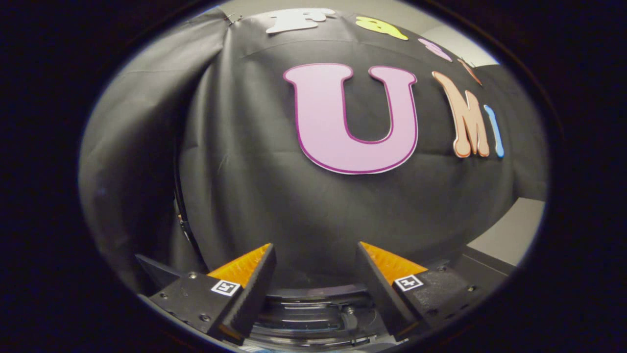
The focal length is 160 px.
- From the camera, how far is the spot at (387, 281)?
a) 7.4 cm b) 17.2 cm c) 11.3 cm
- a
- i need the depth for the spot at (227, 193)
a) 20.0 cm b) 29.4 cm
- b
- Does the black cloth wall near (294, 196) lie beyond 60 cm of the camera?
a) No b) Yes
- a
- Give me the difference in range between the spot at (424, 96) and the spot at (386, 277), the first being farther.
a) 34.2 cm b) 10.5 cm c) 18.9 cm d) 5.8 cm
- c
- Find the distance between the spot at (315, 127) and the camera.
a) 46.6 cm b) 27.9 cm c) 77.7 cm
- b
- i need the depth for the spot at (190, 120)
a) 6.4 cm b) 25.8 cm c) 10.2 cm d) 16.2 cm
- b
